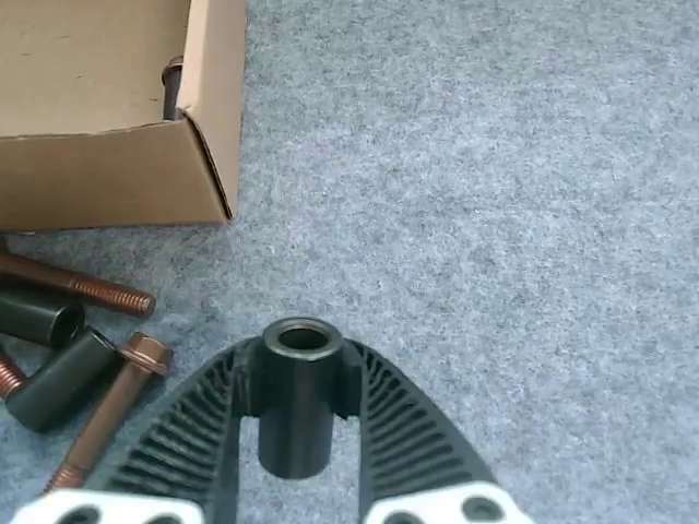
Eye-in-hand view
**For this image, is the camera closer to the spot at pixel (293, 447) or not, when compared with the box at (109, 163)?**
Yes.

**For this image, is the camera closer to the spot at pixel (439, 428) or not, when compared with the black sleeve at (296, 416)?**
Yes.

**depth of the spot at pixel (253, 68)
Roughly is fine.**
24 cm.

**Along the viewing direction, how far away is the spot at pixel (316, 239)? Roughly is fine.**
20 cm.

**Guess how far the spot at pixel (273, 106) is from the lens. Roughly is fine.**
23 cm.

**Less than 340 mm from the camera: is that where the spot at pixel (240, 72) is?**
Yes.

